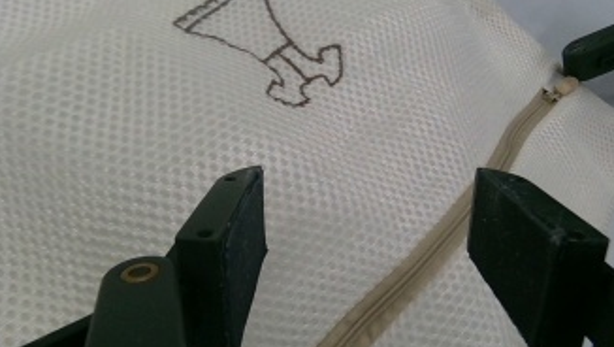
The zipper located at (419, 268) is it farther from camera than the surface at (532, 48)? No.
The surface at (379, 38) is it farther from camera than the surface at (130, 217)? Yes.
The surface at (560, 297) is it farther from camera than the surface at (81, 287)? No.
